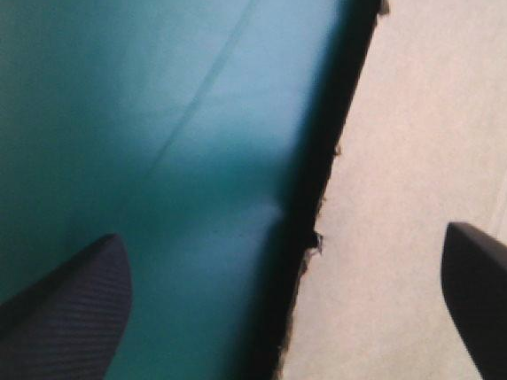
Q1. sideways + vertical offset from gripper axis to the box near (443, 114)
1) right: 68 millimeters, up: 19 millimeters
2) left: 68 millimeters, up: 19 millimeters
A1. 1) right: 68 millimeters, up: 19 millimeters

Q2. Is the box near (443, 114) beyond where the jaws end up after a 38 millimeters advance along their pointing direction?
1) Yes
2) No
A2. 1) Yes

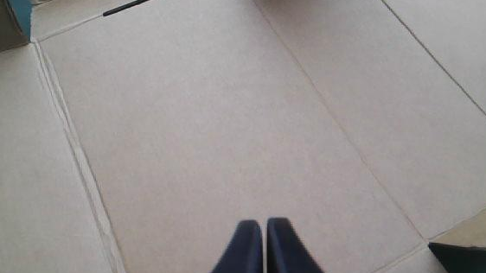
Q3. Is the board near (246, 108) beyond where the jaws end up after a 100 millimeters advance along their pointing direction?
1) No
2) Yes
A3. 2) Yes

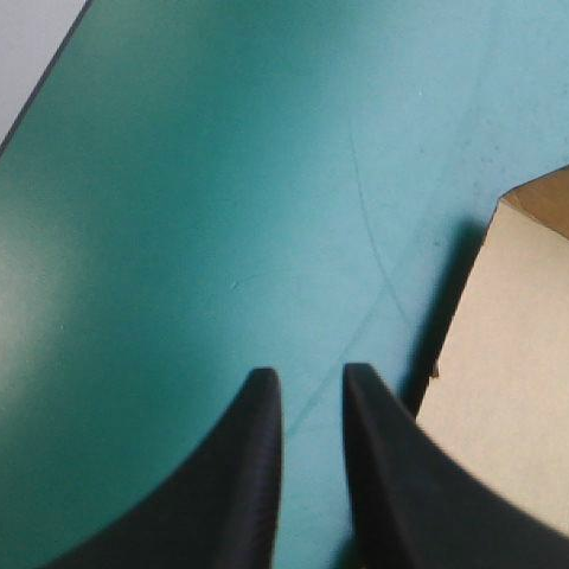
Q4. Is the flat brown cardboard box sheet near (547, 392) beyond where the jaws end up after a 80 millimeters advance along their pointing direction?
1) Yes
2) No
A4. 1) Yes

